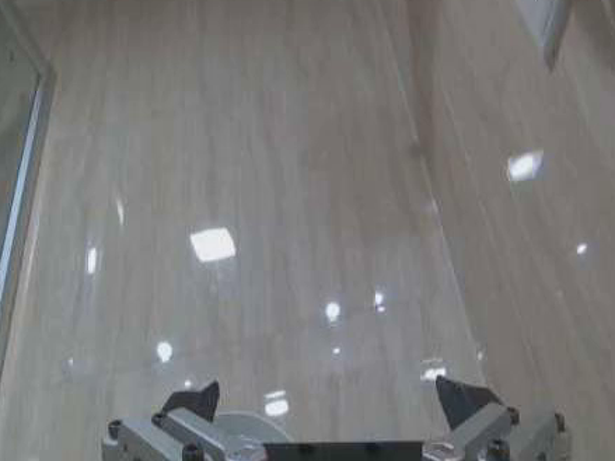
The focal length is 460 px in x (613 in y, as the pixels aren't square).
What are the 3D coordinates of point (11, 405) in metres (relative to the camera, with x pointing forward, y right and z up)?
(1.005, -0.669, -0.297)

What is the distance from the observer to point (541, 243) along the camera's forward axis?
1.875 feet

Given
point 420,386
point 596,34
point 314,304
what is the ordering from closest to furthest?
point 596,34
point 420,386
point 314,304

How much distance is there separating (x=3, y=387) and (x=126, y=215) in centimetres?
40.9

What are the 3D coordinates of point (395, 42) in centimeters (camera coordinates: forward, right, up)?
(124.8, 23.9, 38.3)

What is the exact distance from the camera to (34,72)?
1.425 meters

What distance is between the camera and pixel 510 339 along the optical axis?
71.4 centimetres

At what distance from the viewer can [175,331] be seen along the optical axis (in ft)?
3.378

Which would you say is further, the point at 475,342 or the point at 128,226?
the point at 128,226

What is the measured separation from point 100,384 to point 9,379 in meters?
0.230

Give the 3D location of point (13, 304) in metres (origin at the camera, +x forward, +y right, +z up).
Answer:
(1.110, -0.729, -0.138)

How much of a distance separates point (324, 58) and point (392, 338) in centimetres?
68.6

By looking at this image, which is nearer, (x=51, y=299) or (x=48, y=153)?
(x=51, y=299)

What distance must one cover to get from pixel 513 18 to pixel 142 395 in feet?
2.870

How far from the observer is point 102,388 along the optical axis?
99.5 cm

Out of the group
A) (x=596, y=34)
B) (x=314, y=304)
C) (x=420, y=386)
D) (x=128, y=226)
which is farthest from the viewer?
(x=128, y=226)

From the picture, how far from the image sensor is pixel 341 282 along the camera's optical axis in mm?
1018

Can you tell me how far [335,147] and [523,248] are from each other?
631 millimetres

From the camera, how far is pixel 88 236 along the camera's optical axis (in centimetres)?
117.9

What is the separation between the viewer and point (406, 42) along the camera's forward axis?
1.121 metres

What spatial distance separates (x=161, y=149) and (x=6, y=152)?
17.76 inches

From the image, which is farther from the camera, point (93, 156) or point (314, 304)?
point (93, 156)

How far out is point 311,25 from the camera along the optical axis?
139.8cm
